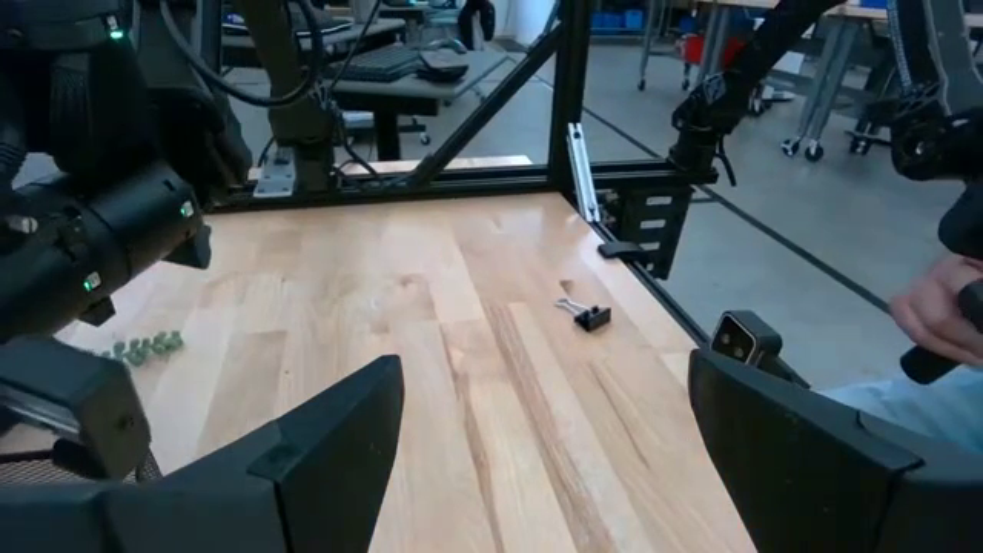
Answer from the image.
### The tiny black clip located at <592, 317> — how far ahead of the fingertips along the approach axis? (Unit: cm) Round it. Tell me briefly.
34 cm forward.

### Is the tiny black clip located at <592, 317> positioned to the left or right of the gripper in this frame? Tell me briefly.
right

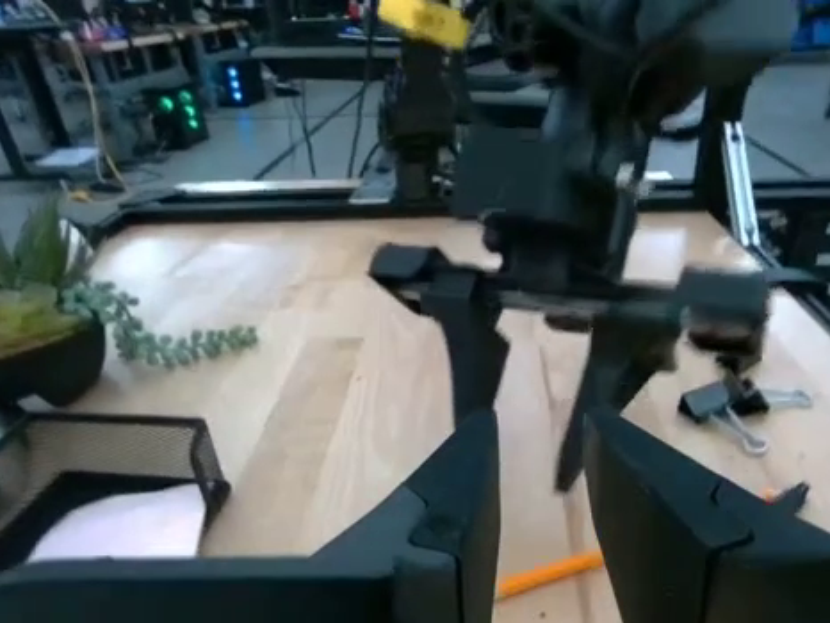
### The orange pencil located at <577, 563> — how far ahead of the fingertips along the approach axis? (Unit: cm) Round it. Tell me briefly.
13 cm forward.

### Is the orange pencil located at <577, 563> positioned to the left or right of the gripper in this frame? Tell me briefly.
right

